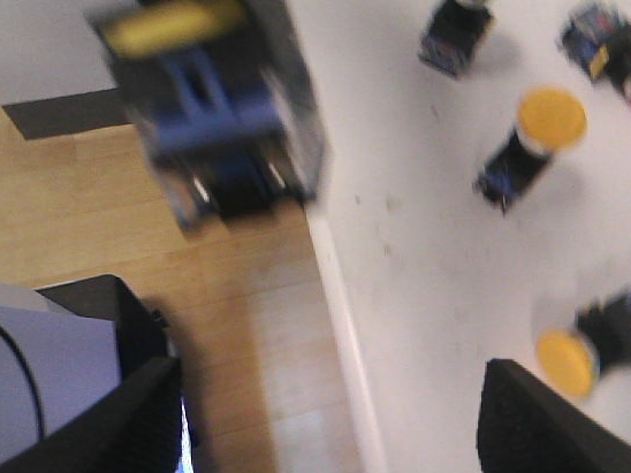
Looking through the camera, the yellow button @ (550, 115) is about 32.6 cm away.
The width of the yellow button @ (550, 115) is 3.9 cm.
